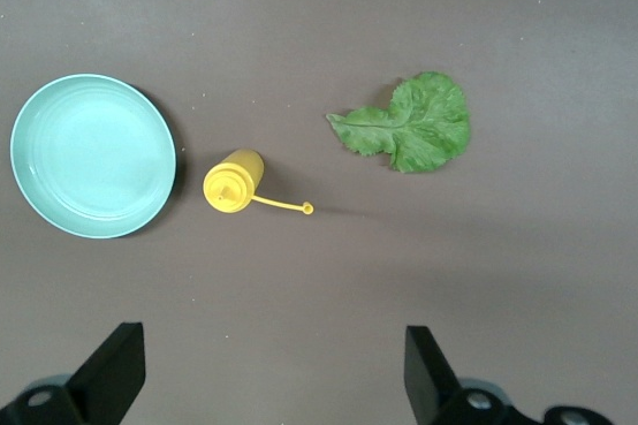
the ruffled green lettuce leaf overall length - 14.1 cm
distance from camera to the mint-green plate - 54.7 cm
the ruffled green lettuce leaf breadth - 9.7 cm
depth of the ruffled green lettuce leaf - 52.9 cm
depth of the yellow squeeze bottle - 40.6 cm
